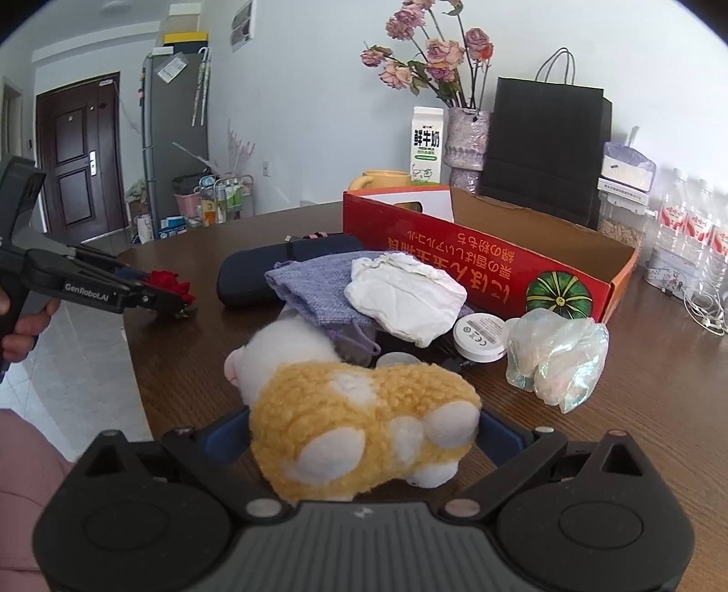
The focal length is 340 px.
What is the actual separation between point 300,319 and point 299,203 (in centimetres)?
147.4

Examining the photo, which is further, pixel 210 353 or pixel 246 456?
pixel 210 353

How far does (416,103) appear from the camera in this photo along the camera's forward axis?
83.9 cm

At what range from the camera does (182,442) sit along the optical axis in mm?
76

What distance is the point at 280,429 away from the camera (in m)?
0.100

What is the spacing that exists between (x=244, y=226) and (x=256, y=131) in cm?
151.5

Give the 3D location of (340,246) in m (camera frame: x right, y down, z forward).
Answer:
(-0.023, -0.077, 0.312)

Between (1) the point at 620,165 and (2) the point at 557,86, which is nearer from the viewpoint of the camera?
(1) the point at 620,165

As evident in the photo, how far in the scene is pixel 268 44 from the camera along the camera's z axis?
1.277 metres

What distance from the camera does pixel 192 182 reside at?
82.47 inches

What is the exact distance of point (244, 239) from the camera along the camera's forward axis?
0.473 meters

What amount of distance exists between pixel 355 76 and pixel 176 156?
6.705 feet

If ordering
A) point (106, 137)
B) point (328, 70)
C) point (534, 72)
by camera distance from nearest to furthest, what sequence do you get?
point (534, 72) → point (328, 70) → point (106, 137)

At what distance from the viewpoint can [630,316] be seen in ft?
1.059

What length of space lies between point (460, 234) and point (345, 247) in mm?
108

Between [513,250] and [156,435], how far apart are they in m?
0.292

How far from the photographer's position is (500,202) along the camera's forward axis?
1.544ft

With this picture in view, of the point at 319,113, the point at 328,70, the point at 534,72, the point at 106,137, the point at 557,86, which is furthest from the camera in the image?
the point at 106,137

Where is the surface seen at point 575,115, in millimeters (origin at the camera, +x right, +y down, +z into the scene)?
(399, -404, 453)

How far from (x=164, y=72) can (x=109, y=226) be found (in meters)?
2.457

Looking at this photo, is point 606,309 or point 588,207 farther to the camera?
point 588,207

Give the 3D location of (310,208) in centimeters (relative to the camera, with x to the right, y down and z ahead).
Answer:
(-11.0, -24.0, 64.4)

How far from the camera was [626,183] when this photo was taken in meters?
0.415
